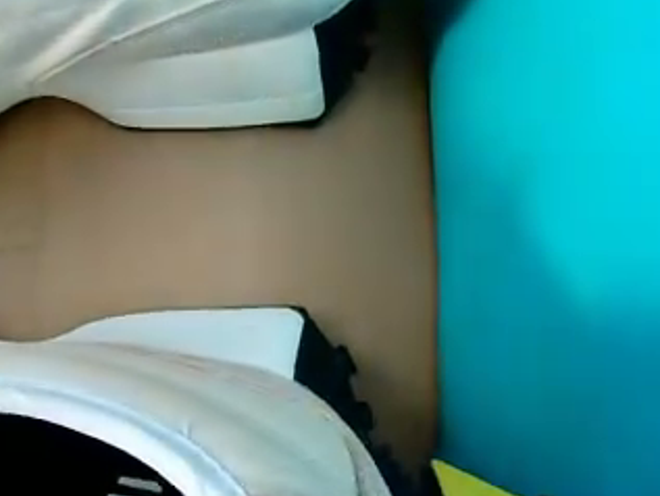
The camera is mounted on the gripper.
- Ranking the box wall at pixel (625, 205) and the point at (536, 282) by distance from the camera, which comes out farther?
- The point at (536, 282).
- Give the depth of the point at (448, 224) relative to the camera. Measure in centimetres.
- 14.5 cm.
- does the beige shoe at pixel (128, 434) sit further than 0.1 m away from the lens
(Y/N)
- N.
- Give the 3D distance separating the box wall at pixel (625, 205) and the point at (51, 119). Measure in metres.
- 0.179 m.
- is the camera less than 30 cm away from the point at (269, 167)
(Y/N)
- Y.
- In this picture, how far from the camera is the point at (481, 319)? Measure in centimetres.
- 12.0 cm.
